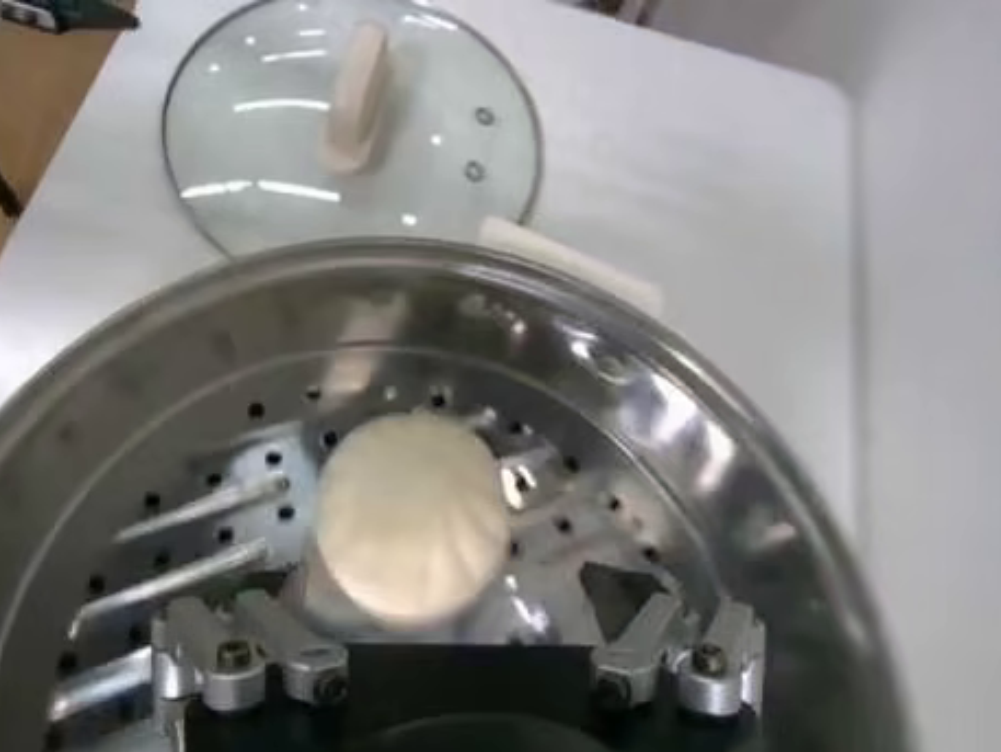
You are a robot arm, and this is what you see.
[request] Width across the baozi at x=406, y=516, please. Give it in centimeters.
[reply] I'd estimate 7.1 centimeters.
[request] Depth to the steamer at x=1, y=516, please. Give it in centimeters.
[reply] Around 22.8 centimeters.
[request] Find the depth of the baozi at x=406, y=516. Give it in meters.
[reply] Roughly 0.249 meters.
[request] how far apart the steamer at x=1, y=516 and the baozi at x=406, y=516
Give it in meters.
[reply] Close to 0.130 meters.
